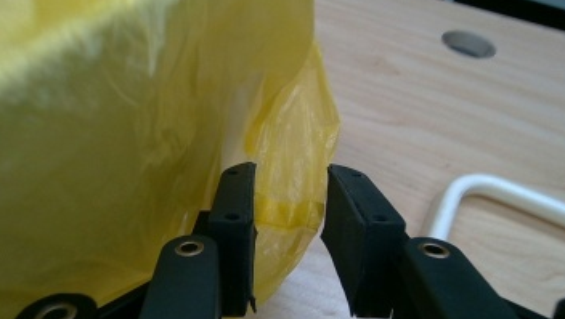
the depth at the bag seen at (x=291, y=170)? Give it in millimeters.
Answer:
about 116 millimeters
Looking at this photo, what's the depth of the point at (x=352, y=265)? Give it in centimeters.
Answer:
about 8.0 centimeters
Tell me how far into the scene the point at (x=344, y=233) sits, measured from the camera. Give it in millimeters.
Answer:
about 84 millimeters
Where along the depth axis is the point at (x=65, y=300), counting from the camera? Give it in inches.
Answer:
about 2.2 inches
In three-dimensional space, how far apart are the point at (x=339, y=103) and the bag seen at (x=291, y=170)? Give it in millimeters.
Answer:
about 161 millimeters
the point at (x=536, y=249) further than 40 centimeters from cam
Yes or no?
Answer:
no
